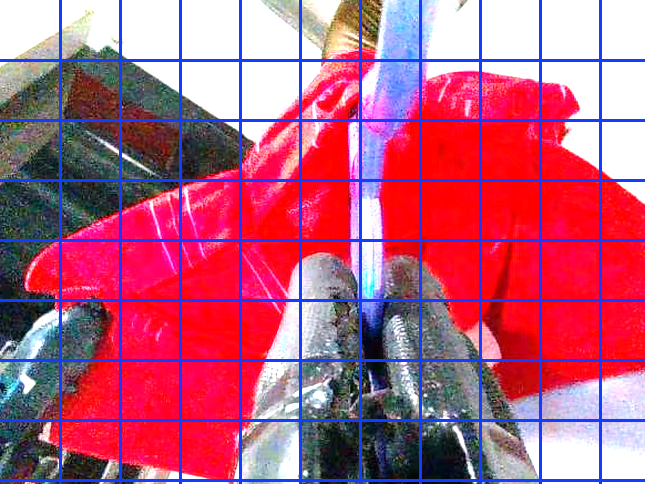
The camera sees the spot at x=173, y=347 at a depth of 224 millimeters.
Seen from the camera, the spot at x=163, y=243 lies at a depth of 199 millimeters.
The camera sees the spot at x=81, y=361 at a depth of 216 millimeters.
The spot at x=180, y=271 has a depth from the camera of 200 millimeters.
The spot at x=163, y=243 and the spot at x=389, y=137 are 155 millimeters apart.
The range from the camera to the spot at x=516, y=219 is 206 millimeters.
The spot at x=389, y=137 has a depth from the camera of 67 millimeters.
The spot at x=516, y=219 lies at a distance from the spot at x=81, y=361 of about 217 millimeters.
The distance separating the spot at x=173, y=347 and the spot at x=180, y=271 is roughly 47 millimeters.
